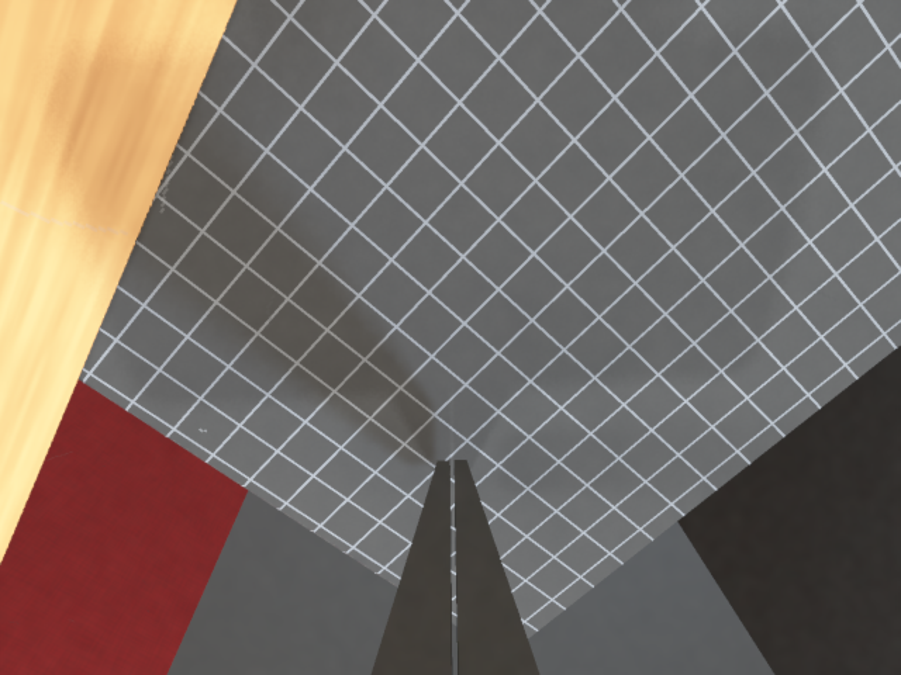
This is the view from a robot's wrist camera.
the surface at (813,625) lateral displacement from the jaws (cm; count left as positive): -25.8
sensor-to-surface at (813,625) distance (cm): 40.5
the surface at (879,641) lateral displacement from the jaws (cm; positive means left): -27.9
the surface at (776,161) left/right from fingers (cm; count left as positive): -6.5
